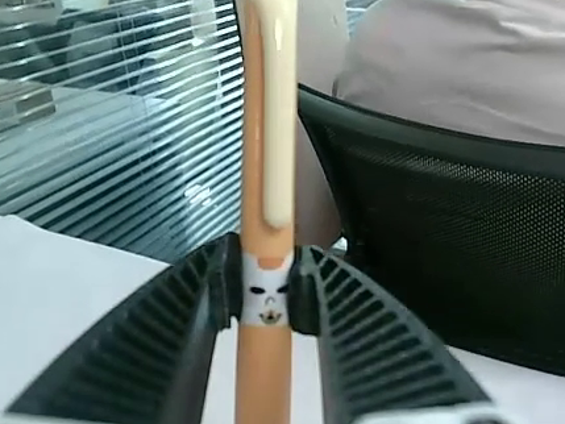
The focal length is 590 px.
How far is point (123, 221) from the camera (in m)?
1.061
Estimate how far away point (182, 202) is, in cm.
119.9
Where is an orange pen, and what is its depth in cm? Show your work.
Position in the image: (264, 348)
Edges: (243, 199), (293, 200)
Span in the image = sqrt((293 - 243)^2 + (200 - 199)^2) = 50 px
Physical span ≈ 1.1 cm
Depth = focal length * physical span / span in the image = 590 * 1.1 / 50 = 13.0 cm
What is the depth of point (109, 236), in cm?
103.7
